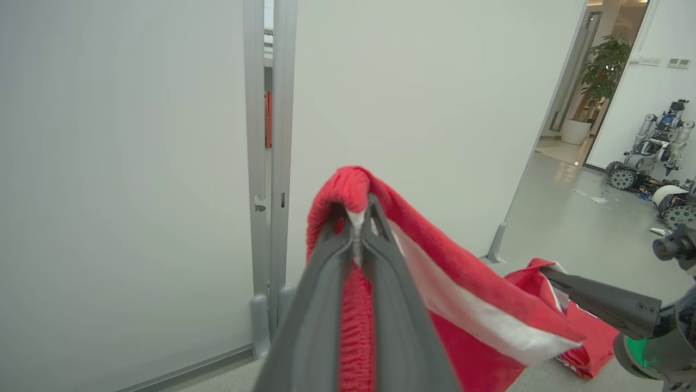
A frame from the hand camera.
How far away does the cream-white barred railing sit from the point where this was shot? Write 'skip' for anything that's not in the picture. skip
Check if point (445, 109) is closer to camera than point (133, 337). No
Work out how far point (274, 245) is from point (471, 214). roughly 72 centimeters
